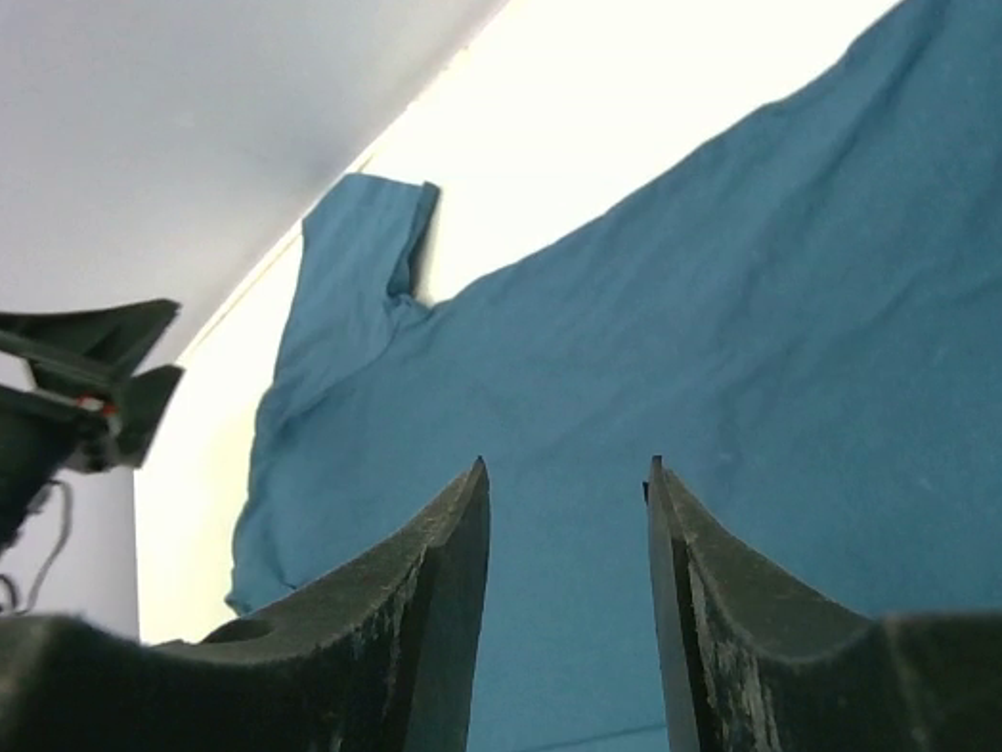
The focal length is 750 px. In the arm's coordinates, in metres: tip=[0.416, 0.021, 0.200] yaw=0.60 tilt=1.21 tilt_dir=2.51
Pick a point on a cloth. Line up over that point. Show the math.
Cloth: at (901, 318)
Where the gripper would land: (902, 514)
Gap right in the picture ~ 0.008 m
Gap up in the picture ~ 0.075 m
Picture right, in the arm's axes = (cos(yaw), sin(yaw)) = (cos(0.60), sin(0.60)) = (0.825, 0.565)
Picture up, in the arm's axes = (-sin(yaw), cos(yaw)) = (-0.565, 0.825)
Move = gap right * picture right + gap up * picture up = 0.008 * (0.825, 0.565) + 0.075 * (-0.565, 0.825) = (-0.036, 0.066) m
New position = tip + move = (0.416, 0.021) + (-0.036, 0.066) = (0.380, 0.087) m
Length of the move = sqrt((-0.036)**2 + 0.066**2) = 0.075 m
Lined up before the move (within 0.02 m)? 0.075 >= 0.02, so no
